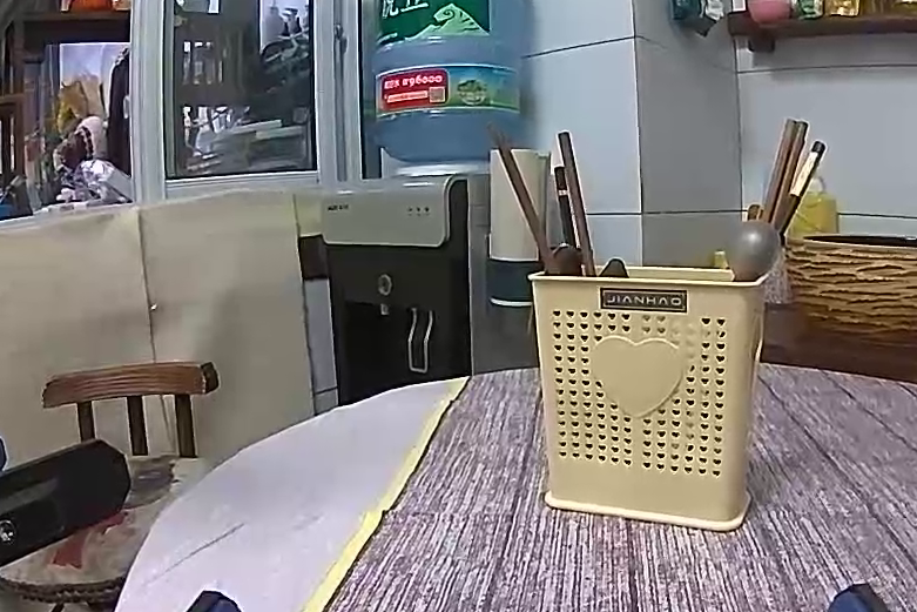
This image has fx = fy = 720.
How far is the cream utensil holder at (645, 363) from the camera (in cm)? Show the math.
Actual span: about 13.3 cm
Edge pixels: (541, 393), (752, 400)
Span in the image = sqrt((752 - 541)^2 + (400 - 393)^2) = 211 px
Distance from the camera = focal length * actual span / span in the image = 720 * 13.3 / 211 = 45.4 cm
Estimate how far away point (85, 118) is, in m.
1.016
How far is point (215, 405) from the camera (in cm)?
112.2
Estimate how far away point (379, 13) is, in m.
1.079
